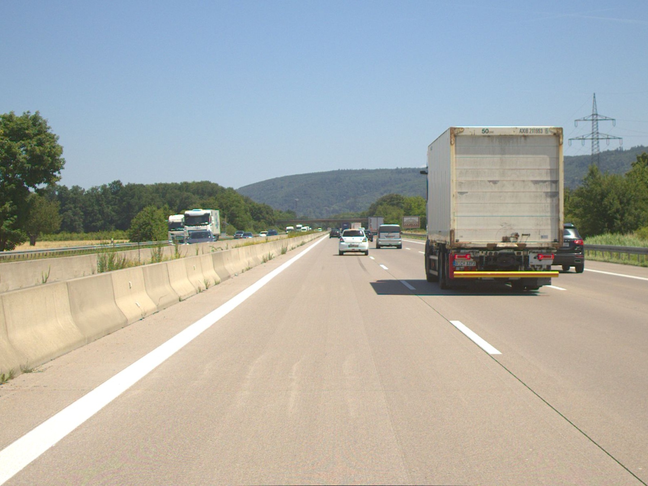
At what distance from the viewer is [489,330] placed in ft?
67.6

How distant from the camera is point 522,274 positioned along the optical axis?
30.2 meters

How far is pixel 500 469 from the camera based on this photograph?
8.90m

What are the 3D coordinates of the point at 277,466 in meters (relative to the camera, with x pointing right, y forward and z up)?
(-0.30, 9.04, -1.44)

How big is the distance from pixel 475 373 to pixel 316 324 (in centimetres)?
763

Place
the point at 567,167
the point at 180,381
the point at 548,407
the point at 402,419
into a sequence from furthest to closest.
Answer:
the point at 567,167
the point at 180,381
the point at 548,407
the point at 402,419

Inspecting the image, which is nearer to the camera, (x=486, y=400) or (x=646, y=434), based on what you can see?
(x=646, y=434)

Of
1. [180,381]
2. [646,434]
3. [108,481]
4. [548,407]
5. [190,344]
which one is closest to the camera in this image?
[108,481]

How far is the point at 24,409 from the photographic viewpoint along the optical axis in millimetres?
11723

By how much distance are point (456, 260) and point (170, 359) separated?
719 inches

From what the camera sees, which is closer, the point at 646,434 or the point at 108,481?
the point at 108,481

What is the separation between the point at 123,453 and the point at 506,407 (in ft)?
12.3

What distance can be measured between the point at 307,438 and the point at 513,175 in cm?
2054

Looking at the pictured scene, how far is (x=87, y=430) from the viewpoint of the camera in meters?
10.5

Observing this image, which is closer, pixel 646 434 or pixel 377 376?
pixel 646 434

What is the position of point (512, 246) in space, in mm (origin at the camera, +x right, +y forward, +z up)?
(4084, 30016, -67)

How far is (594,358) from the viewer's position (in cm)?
1629

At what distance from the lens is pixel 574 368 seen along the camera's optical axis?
1516 cm

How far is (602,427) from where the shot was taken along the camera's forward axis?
421 inches

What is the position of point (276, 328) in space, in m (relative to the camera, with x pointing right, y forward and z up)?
(-0.72, 20.98, -1.29)

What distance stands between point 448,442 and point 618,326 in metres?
11.8

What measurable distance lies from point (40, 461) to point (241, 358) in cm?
713

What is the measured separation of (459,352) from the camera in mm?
17084
